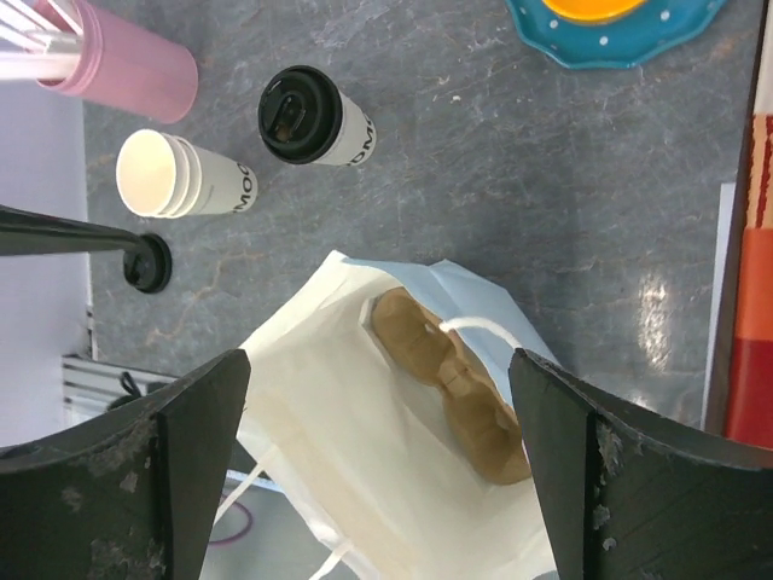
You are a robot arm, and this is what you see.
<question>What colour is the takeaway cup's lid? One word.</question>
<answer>Black</answer>
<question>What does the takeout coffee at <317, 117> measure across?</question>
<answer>4.6 in wide.</answer>
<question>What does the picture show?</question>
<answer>A gripper's two dark jaws are over an open white paper bag with a brown cardboard piece inside, on a dark grey surface with paper cups and a pink container nearby.</answer>
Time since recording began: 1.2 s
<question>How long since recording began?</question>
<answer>1.2 s</answer>
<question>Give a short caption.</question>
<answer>Gripper above an open paper bag</answer>
